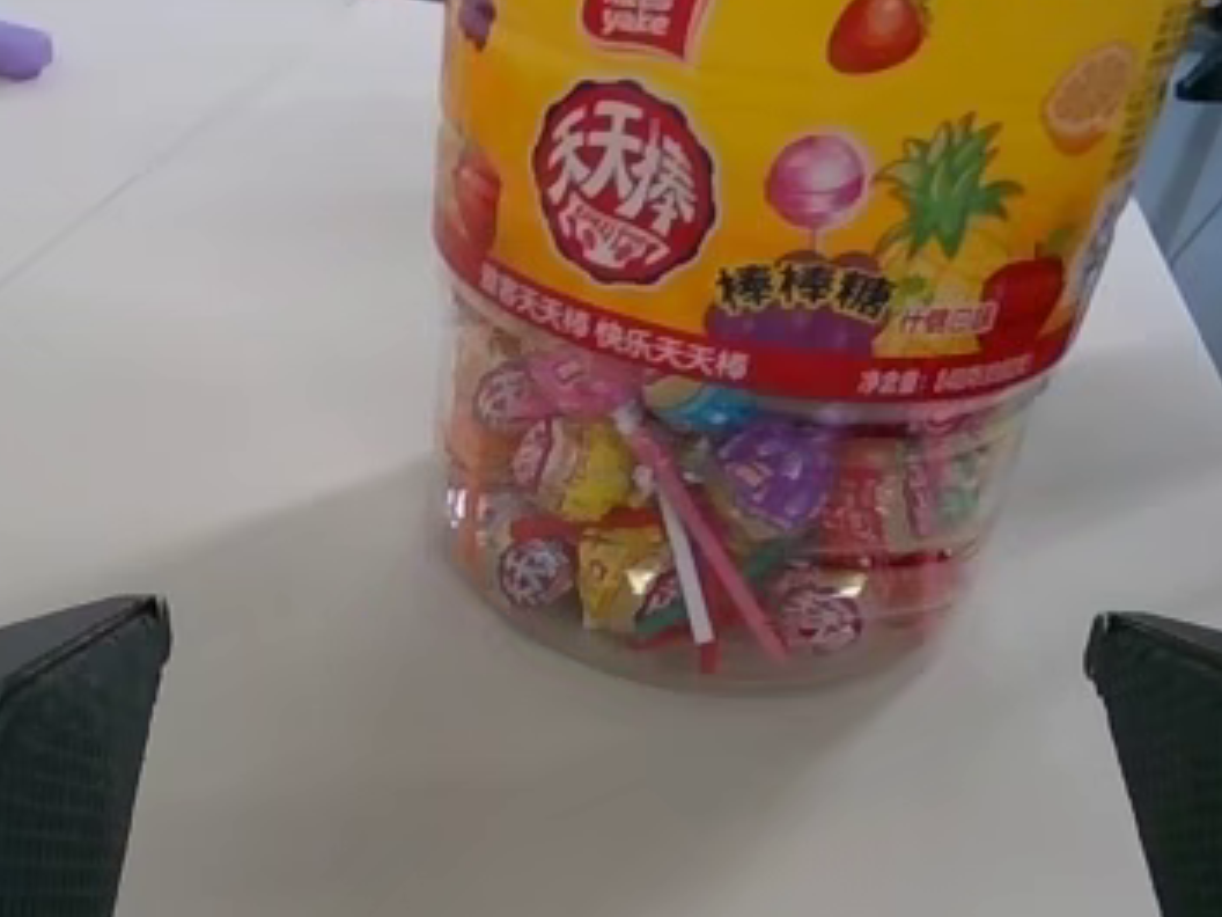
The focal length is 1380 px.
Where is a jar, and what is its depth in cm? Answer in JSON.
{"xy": [807, 78], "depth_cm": 19.0}
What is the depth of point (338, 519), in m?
0.308
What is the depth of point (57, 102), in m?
0.517
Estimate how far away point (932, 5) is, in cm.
18.4
